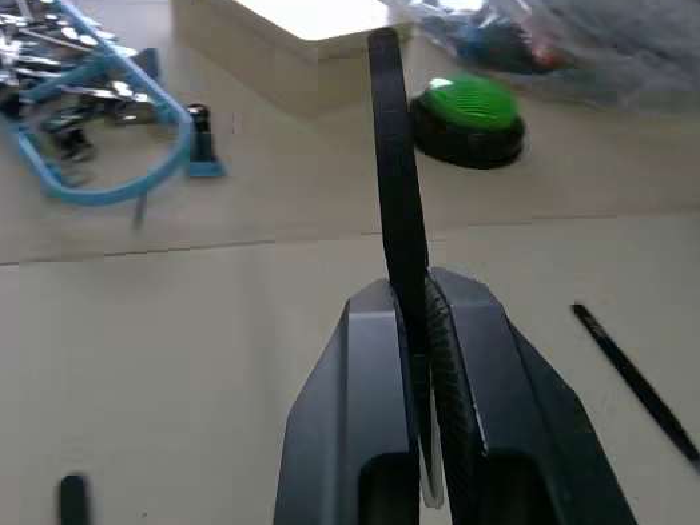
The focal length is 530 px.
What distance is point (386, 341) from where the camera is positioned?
7.3 cm

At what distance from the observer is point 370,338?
0.074 metres

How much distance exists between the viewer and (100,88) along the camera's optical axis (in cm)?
31.0

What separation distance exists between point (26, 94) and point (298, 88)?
16.3cm

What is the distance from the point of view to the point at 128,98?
307mm

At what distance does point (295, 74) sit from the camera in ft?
1.160

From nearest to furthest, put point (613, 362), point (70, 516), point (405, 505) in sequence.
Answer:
point (405, 505) < point (70, 516) < point (613, 362)

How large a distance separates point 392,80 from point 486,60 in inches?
15.41

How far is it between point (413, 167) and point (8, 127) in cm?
28.2

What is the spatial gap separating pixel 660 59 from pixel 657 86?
2.2 cm

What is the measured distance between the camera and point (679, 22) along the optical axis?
419mm

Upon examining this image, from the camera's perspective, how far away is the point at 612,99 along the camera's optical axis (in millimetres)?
445

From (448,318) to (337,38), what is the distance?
11.89 inches

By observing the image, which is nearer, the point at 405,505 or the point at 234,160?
the point at 405,505

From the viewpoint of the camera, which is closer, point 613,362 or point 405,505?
point 405,505

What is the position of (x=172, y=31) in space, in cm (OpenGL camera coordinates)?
(-15.5, 20.2, -45.2)

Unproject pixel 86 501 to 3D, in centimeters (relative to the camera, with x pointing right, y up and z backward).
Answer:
(-8.3, -7.5, -16.8)

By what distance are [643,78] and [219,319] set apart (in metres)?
0.415

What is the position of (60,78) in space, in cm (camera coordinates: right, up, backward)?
(-17.0, 10.8, -30.4)

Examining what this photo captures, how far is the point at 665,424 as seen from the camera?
22.0cm

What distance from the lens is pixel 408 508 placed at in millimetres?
61

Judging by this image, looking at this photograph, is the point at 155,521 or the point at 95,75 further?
the point at 95,75

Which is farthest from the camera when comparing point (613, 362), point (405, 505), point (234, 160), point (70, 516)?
point (234, 160)
